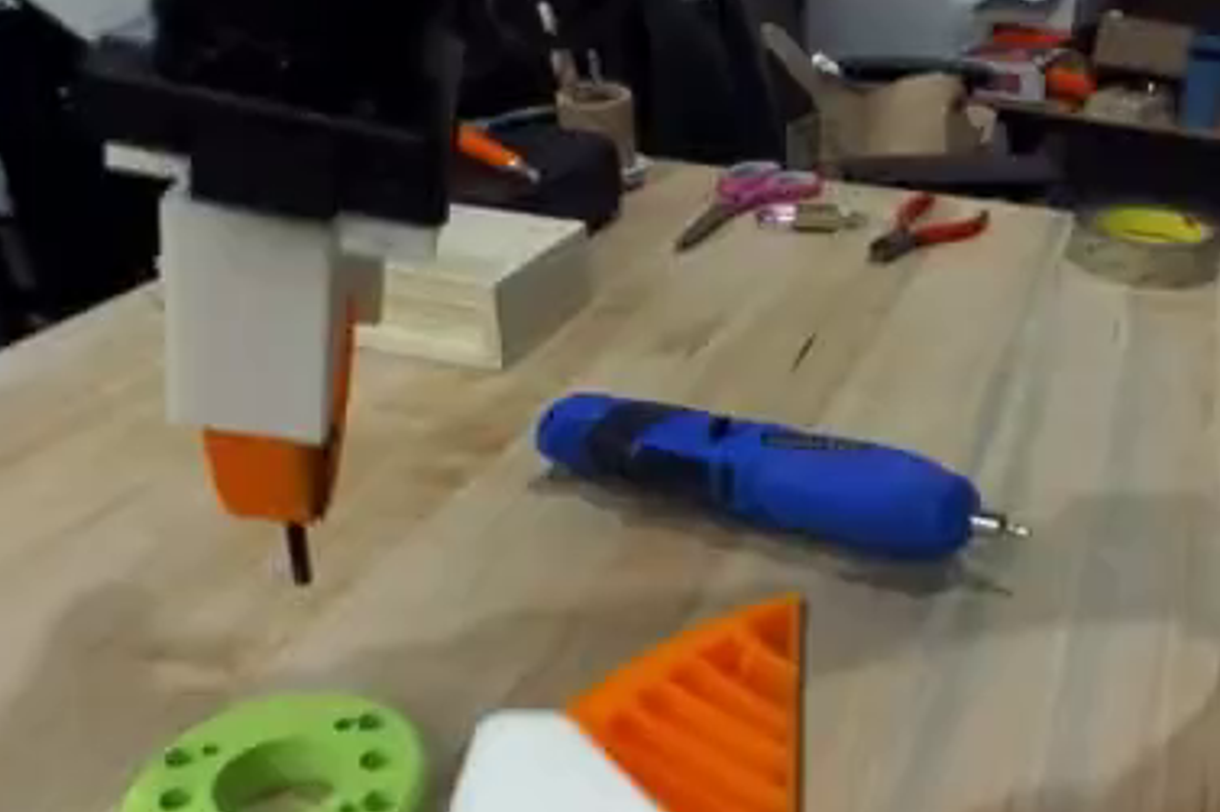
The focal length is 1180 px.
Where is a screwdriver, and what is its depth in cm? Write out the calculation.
Location: (762, 483)
Opposite edges: (540, 426), (1020, 532)
Apparent size = √((1020 − 540)² + (532 − 426)²) = 492 px
Real size ≈ 22.3 cm
Depth = focal length × real size / apparent size = 1180 × 22.3 / 492 = 53.5 cm
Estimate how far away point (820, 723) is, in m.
0.421
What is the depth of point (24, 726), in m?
0.406
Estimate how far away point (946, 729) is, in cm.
41.9
